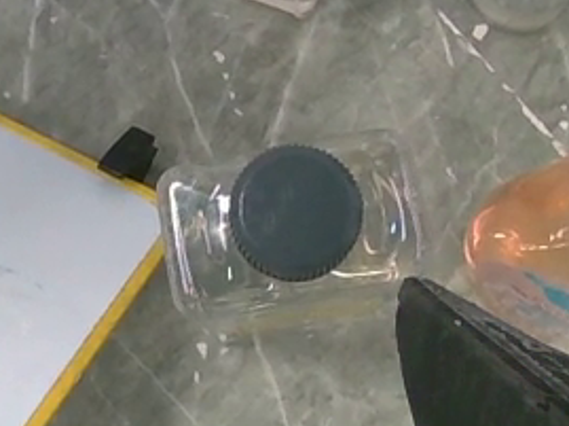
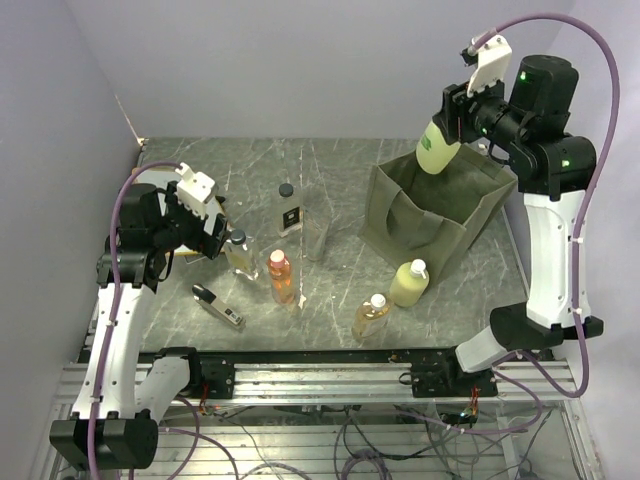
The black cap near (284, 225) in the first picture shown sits 21.7 cm from the camera.
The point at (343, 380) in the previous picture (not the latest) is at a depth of 38.6 cm.
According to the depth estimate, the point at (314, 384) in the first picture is 38.5 cm from the camera.
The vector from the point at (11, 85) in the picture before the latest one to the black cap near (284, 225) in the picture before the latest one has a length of 24.9 cm.
